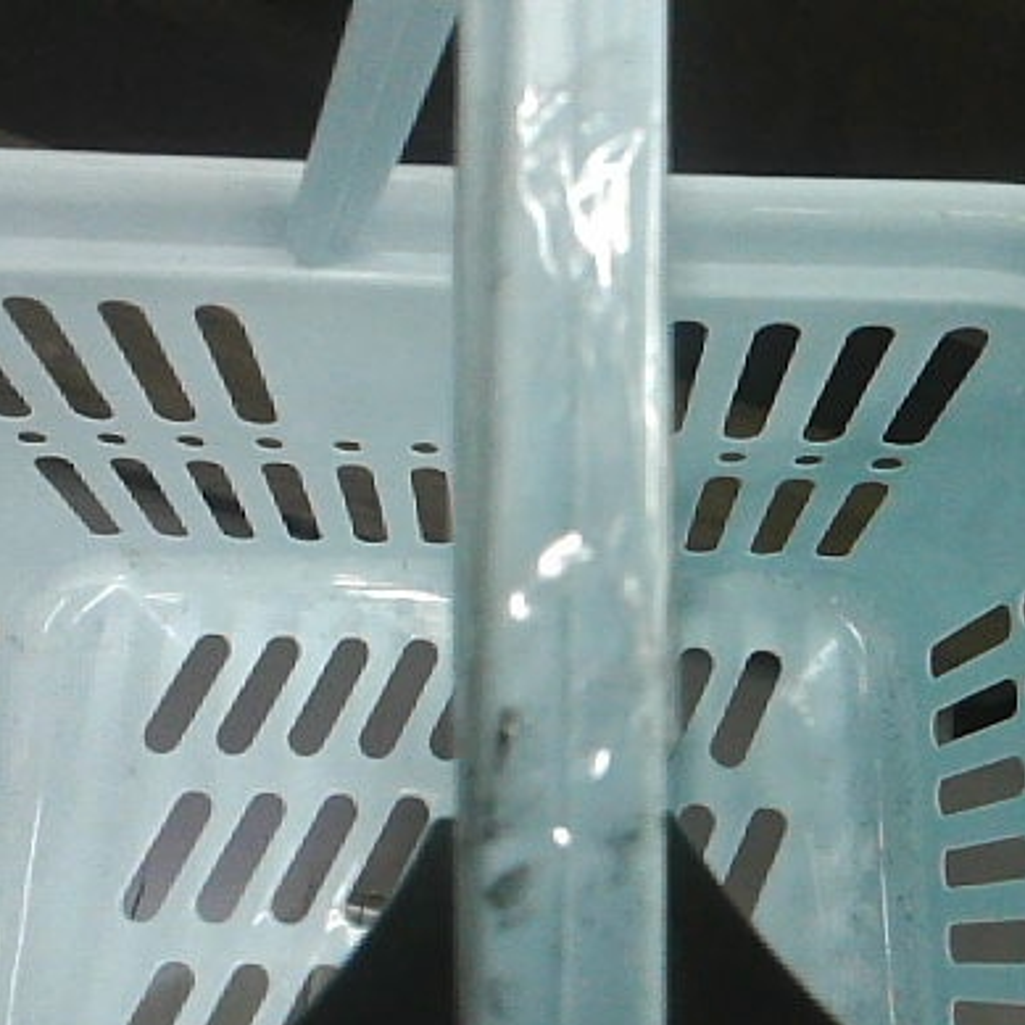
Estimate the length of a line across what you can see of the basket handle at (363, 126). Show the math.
Physical span ~ 1.2 cm
Edge pixels: (322, 113), (405, 140)
Span in pixels = sqrt((405 - 322)**2 + (140 - 113)**2) = 87 px
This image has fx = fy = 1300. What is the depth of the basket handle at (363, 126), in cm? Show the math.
Depth = focal length * physical span / span in pixels = 1300 * 1.2 / 87 = 17.9 cm
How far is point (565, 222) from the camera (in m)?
0.09
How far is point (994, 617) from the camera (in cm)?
28.5
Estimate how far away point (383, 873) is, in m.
0.32
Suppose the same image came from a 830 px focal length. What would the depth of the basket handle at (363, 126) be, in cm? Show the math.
Depth = focal length * physical span / span in pixels = 830 * 1.2 / 87 = 11.4 cm
